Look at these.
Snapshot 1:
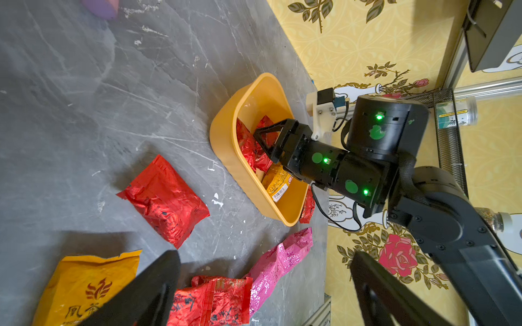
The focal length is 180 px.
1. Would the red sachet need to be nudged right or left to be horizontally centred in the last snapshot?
Right
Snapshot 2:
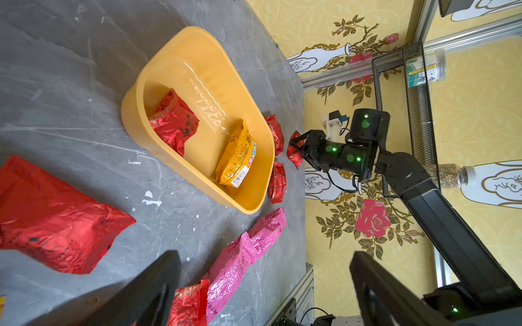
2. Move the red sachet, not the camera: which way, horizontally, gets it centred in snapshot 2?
Right
